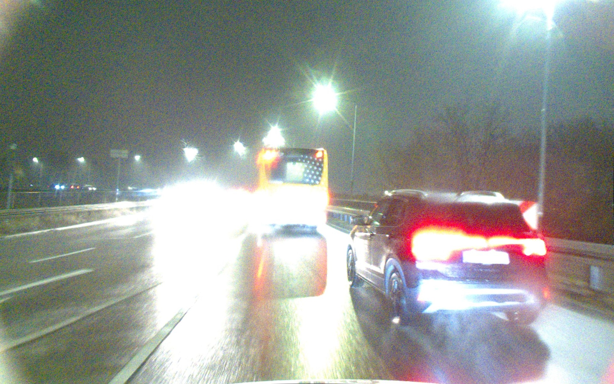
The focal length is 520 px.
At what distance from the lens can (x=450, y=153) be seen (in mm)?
37299

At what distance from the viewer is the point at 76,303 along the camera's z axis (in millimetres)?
7127

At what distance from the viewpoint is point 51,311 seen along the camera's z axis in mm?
6693

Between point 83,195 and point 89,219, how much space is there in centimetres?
795

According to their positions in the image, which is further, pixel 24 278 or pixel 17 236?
pixel 17 236

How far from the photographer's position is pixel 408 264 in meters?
5.34

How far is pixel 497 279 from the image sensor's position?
5.14 meters

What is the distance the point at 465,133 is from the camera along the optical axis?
36051 millimetres

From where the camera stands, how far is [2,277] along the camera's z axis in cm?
935

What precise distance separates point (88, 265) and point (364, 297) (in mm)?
6254

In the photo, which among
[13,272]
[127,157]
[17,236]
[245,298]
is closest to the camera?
[245,298]

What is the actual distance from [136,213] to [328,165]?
15625mm

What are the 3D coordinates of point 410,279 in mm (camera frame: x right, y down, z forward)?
(1100, 973, 5792)

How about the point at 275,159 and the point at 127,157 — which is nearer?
the point at 275,159

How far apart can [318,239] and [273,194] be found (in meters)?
2.22

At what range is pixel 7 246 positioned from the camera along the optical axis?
14106 mm

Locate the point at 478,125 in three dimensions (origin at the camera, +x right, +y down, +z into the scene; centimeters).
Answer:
(1254, -456, 3878)

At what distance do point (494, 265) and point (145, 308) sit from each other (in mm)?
4489

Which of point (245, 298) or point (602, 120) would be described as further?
point (602, 120)

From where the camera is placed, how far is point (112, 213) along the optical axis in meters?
26.6

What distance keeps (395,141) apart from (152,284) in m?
30.9

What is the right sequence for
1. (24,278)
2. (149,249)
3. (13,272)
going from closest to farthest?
(24,278), (13,272), (149,249)

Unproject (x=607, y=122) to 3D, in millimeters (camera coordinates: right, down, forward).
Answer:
(24614, -5283, 42984)
